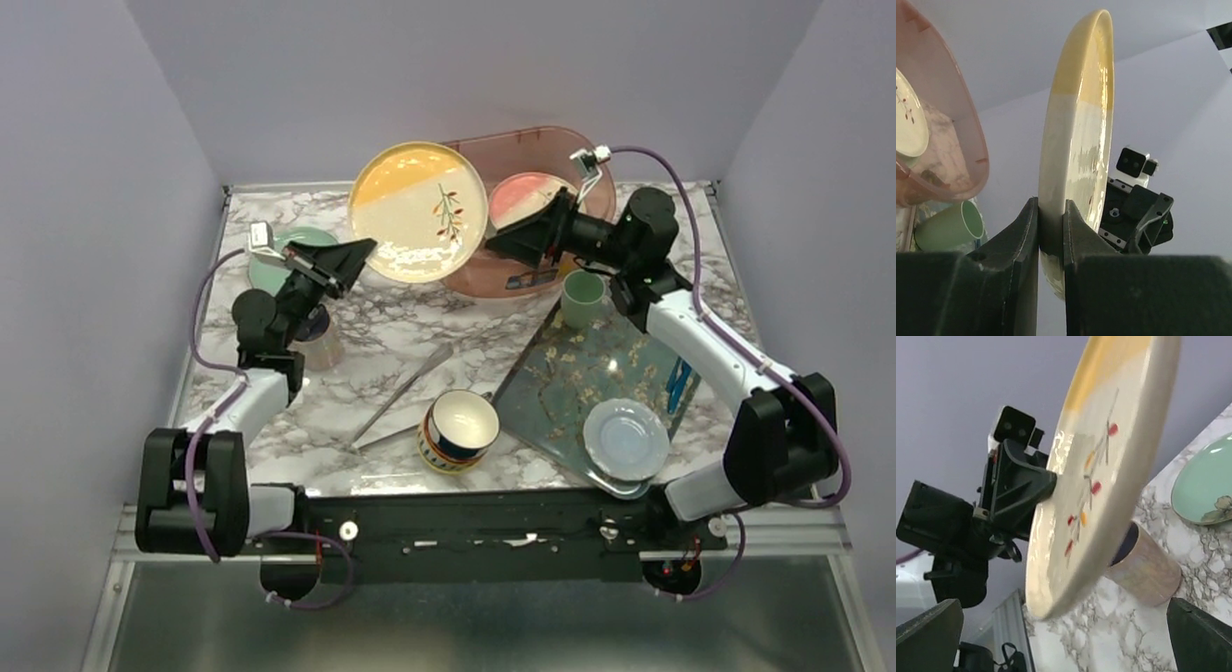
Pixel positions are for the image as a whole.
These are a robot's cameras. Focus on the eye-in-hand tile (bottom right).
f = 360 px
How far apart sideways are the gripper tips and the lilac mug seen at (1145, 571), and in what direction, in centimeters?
Right: 10.1 cm.
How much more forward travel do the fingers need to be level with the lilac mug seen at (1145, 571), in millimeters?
229 mm.
